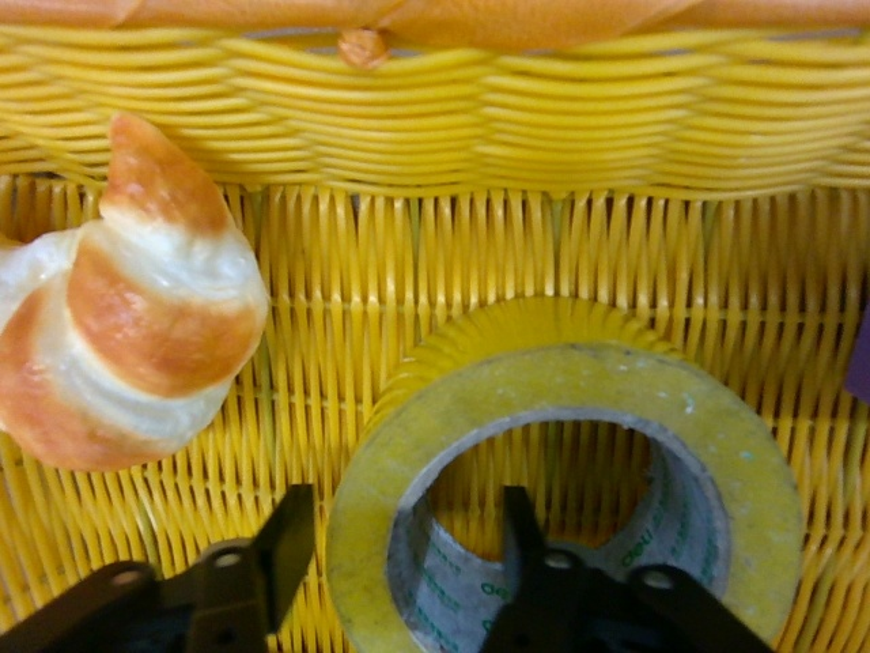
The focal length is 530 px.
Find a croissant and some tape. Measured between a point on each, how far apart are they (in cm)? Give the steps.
Croissant: at (135, 328), depth ~ 11.5 cm
Tape: at (572, 395), depth ~ 11.1 cm
Difference in the image plane ~ 9.6 cm
Depth difference = 11.5 - 11.1 = 0.4 cm
Distance = sqrt(difference in the image plane**2 + depth difference**2) = sqrt(9.6**2 + 0.4**2) = 9.6 cm
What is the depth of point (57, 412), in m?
0.119
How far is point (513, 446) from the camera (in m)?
0.170
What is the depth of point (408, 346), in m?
0.163
